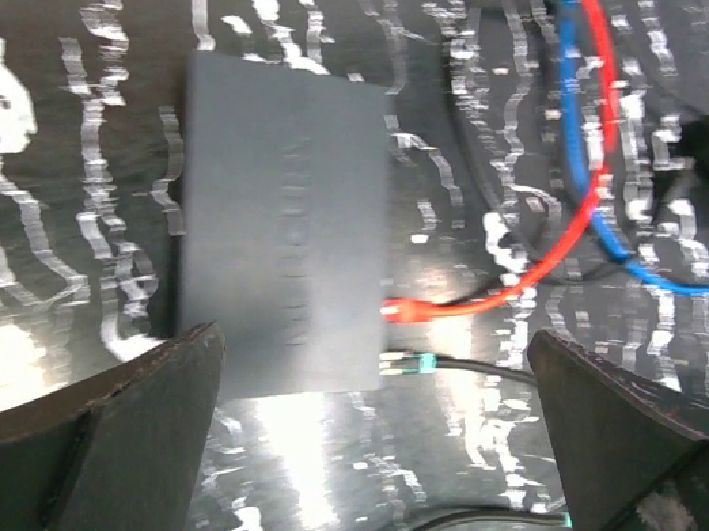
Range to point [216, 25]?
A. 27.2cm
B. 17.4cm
A. 27.2cm
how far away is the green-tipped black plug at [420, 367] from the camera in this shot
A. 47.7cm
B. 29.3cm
B. 29.3cm
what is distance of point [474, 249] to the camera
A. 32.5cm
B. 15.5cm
A. 32.5cm
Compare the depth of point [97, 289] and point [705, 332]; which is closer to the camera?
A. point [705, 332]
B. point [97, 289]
B. point [97, 289]
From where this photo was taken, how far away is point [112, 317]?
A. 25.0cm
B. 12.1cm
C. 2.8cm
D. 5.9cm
A. 25.0cm
